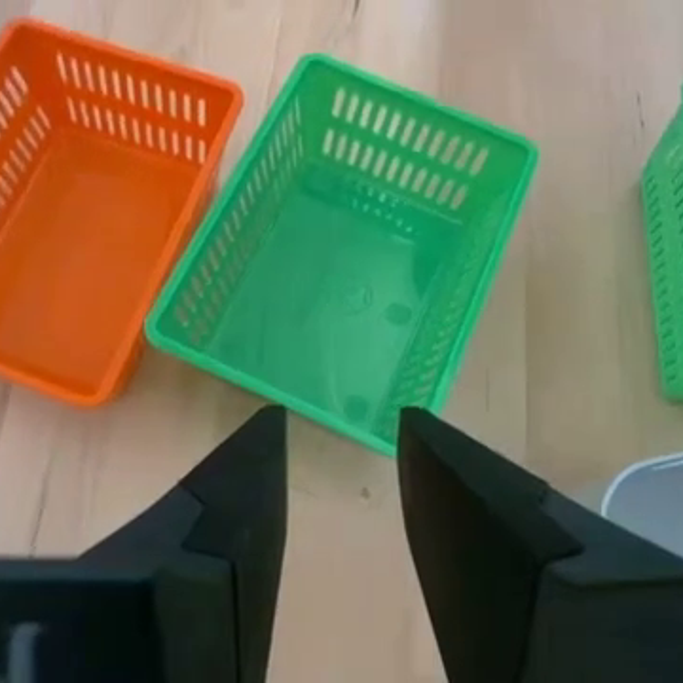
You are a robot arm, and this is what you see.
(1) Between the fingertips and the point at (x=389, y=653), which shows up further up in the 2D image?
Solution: the fingertips
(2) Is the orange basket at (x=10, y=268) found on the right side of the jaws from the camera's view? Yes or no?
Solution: no
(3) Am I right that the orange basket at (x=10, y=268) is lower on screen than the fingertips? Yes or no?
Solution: no
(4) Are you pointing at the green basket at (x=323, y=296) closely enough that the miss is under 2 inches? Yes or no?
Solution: yes
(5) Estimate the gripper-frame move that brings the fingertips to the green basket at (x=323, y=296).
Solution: right 0.4 inches / down 1.1 inches / forward 7.6 inches
